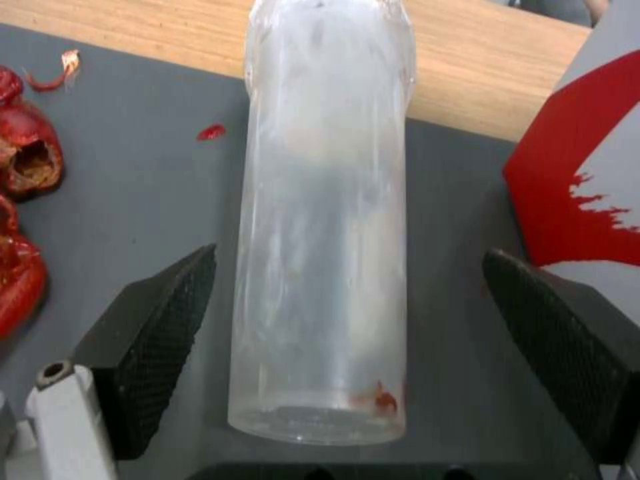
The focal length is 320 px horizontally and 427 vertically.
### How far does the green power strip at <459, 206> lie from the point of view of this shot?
There isn't a green power strip in this view.

### Locate a small red scrap with one point.
<382, 401>

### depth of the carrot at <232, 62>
I can't tell, because I don't see any carrot.

### The spot at <289, 394> — depth?
Approximately 9.2 cm.

